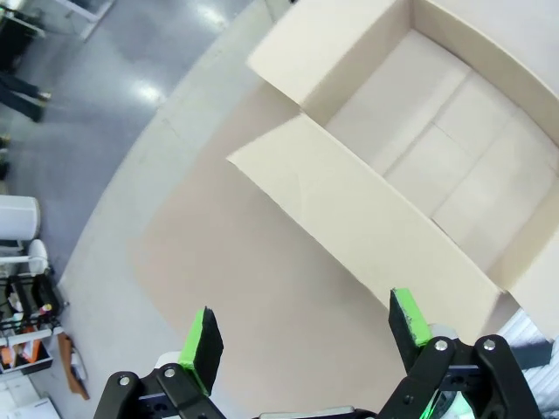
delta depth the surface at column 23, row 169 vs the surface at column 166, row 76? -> 0.73 m farther.
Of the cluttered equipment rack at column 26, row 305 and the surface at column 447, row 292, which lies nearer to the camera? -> It looks like the surface at column 447, row 292 is nearer.
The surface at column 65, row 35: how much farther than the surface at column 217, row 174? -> 1.89 m.
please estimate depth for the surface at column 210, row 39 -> 1.67 m.
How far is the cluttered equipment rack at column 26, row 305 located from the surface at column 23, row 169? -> My estimate is 1.60 m.
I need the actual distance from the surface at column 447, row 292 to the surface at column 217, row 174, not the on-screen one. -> They're about 0.42 m apart.
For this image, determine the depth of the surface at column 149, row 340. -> 1.73 m from the camera.
